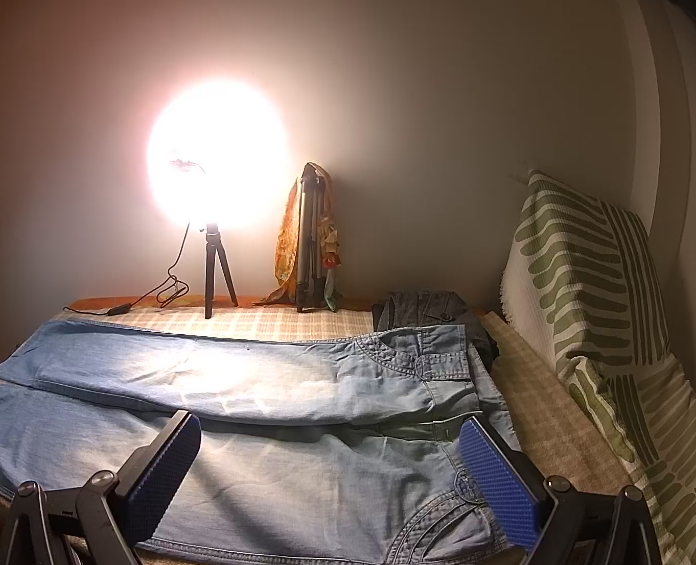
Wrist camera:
Q1. The spot at [395, 407] is how far from the camera? No need to be exact.
A1. That's 396mm.

Q2. Is the spot at [489, 140] more in the foreground than the spot at [357, 540]? True or false?
A2. false

Q3. how far away is the spot at [461, 273] from the camera in this shot
No need to be exact.
A3. Roughly 793mm from the viewpoint.

Q4. Which one's further back, the spot at [510, 525] or the spot at [436, 153]?
A4. The spot at [436, 153].

Q5. What depth does the camera see the spot at [179, 179] at? No need to be exact.
A5. About 593mm.

Q6. Say how far the spot at [510, 525] is from the spot at [489, 140]. No need to be exact.
A6. It's about 794mm.

Q7. How long would a straight line from the spot at [357, 540] to the spot at [179, 179] be? No need to be exact.
A7. The distance is about 711mm.

Q8. How long would a straight line from the spot at [436, 153] to the spot at [461, 273] be? No need to be exact.
A8. They're about 315mm apart.

